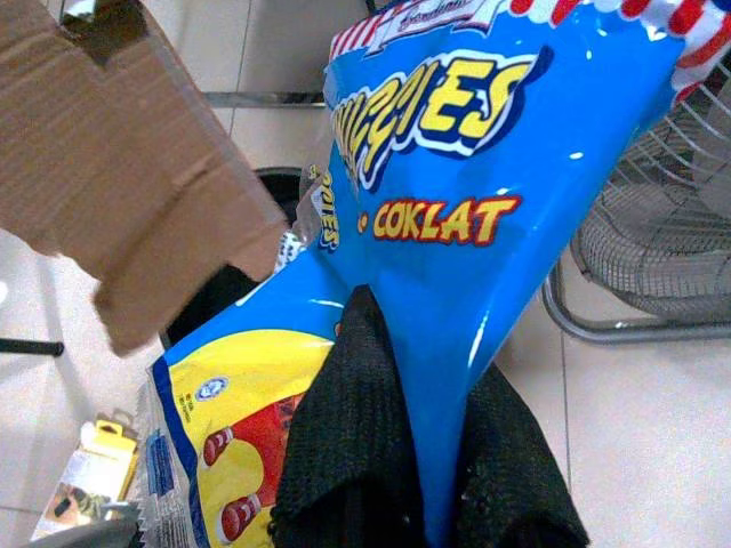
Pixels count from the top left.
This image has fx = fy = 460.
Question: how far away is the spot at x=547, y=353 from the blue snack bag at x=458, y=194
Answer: 63.7 centimeters.

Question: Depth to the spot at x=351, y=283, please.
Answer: 11.6 centimeters.

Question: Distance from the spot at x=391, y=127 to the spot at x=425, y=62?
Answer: 1.3 centimeters.

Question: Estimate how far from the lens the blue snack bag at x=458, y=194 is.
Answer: 6.4 centimeters.

